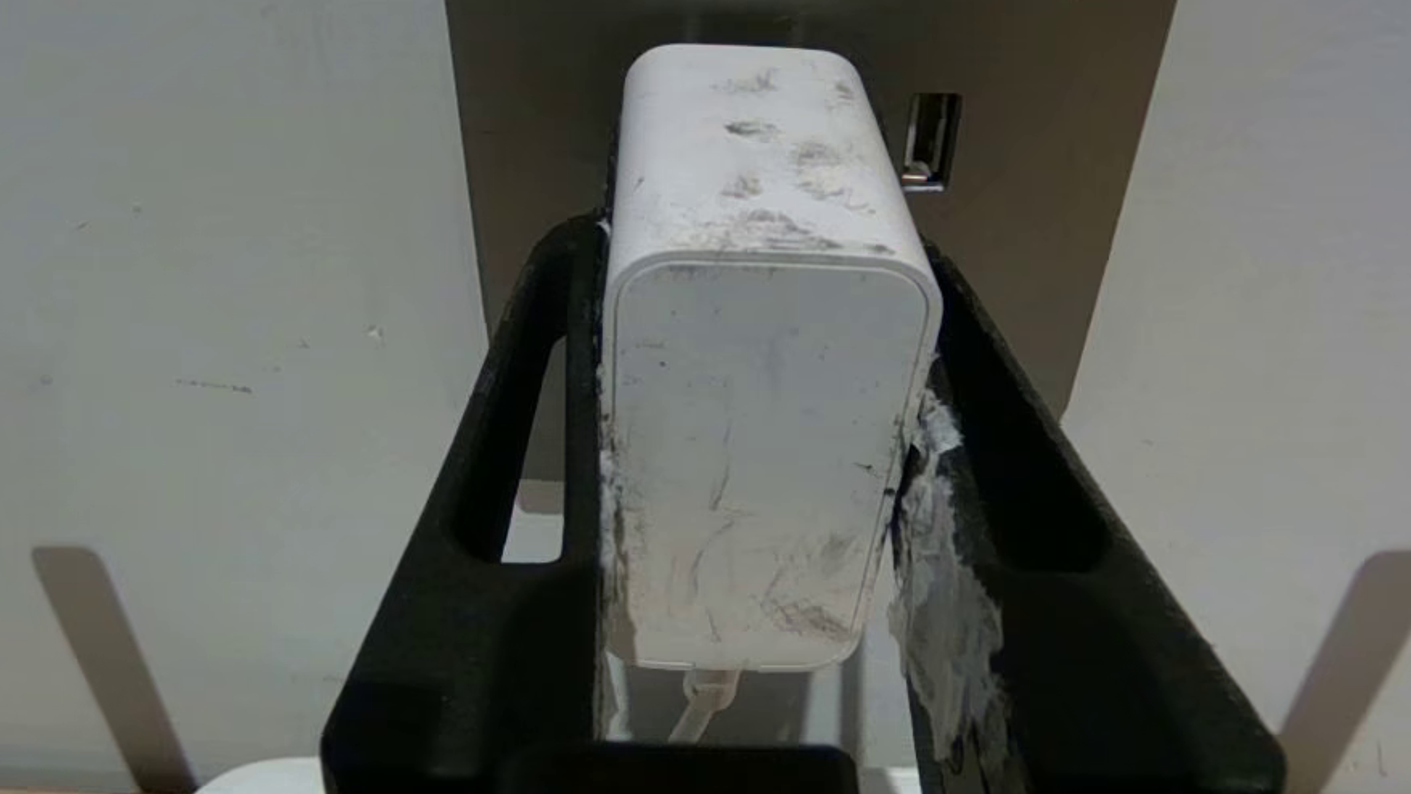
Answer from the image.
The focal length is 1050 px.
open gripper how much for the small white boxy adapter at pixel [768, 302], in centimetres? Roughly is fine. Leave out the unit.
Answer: 3
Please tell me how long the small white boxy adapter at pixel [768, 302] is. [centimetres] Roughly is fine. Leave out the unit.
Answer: 7
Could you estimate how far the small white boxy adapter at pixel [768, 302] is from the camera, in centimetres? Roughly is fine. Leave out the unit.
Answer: 9
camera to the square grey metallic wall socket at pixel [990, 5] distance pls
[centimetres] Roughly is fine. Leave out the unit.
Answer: 12
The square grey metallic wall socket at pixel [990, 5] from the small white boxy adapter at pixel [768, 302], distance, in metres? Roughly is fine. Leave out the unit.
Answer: 0.05
